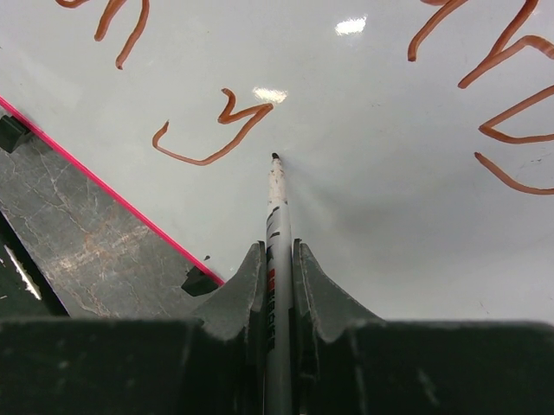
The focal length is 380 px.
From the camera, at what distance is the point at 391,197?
17.4 cm

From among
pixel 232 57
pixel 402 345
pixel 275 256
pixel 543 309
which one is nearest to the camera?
pixel 402 345

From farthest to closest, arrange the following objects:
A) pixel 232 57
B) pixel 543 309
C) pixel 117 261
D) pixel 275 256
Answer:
pixel 117 261
pixel 543 309
pixel 232 57
pixel 275 256

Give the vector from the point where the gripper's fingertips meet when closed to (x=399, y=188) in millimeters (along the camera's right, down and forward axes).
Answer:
(54, -26, 20)

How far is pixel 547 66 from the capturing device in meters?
0.121

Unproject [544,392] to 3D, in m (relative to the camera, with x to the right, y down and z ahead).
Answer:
(0.022, 0.015, 0.029)

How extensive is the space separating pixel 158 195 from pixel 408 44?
16.2 cm

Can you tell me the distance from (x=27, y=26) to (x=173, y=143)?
87 mm

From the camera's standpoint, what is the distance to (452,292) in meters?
0.199

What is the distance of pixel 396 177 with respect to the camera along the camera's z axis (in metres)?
0.167

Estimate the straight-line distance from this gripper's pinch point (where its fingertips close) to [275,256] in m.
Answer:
0.029

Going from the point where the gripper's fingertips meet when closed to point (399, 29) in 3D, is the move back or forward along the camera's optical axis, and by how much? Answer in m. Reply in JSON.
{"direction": "back", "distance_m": 0.020}

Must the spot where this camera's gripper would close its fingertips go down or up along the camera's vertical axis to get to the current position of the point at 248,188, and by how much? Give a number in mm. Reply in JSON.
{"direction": "up", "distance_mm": 27}

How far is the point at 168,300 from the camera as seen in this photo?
0.295 meters

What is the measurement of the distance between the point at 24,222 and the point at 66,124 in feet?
0.318

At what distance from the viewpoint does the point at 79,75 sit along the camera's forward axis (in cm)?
19.1

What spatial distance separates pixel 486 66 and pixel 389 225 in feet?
0.273

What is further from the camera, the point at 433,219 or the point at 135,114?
the point at 135,114

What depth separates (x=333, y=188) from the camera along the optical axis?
0.182 meters

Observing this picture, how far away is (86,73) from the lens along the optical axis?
18.8 cm

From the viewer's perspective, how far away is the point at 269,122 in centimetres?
17.1

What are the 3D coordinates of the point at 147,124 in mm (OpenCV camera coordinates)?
(-67, -43, 197)

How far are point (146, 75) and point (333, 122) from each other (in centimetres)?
9.1

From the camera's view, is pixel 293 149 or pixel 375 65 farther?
pixel 293 149

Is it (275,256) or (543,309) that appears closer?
(275,256)

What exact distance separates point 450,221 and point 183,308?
0.213m

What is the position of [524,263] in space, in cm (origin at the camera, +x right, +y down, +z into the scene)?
(11.7, 2.6, 17.2)
